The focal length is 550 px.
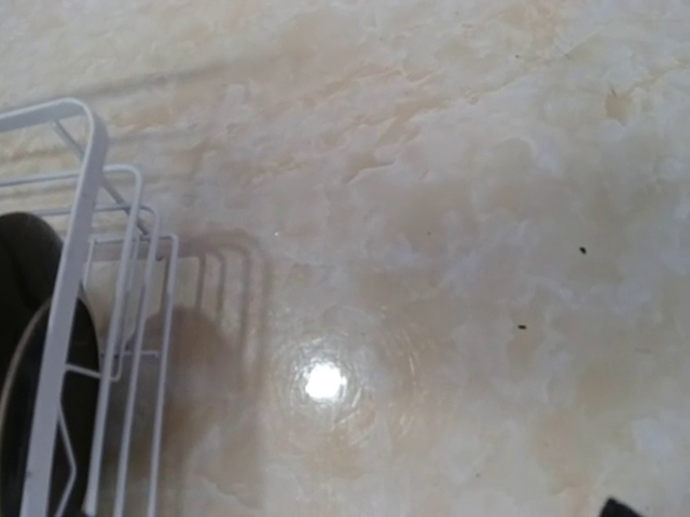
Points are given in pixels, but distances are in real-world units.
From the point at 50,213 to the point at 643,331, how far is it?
0.340 metres

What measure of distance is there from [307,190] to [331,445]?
0.428 ft

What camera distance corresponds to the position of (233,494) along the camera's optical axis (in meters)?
0.242

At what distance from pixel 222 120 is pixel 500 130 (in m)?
0.160

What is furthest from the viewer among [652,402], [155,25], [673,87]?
[155,25]

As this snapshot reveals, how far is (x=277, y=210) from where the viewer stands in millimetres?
289

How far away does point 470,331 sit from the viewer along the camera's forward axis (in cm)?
24.5

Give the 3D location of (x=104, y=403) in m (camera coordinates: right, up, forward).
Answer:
(-0.087, -0.053, 0.191)

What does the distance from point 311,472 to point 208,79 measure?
0.790 feet

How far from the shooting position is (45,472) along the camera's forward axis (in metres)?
0.149

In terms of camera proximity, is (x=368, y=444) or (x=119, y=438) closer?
(x=368, y=444)

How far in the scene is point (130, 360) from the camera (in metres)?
0.276

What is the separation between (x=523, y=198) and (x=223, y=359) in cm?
16.7

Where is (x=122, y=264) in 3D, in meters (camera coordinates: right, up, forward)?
(-0.087, -0.002, 0.212)

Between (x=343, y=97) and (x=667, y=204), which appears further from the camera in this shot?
(x=343, y=97)

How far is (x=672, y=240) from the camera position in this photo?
9.34 inches

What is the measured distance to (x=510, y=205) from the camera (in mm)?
261

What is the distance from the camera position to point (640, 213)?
0.245 meters

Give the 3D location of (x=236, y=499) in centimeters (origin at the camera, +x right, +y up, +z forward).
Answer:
(-4.8, -11.2, 24.1)

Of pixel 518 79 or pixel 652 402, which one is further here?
pixel 518 79

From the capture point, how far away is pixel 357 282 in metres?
0.265

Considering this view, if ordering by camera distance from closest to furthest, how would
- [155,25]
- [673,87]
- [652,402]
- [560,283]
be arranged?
[652,402]
[560,283]
[673,87]
[155,25]

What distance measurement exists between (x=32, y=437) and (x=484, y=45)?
28.9 cm
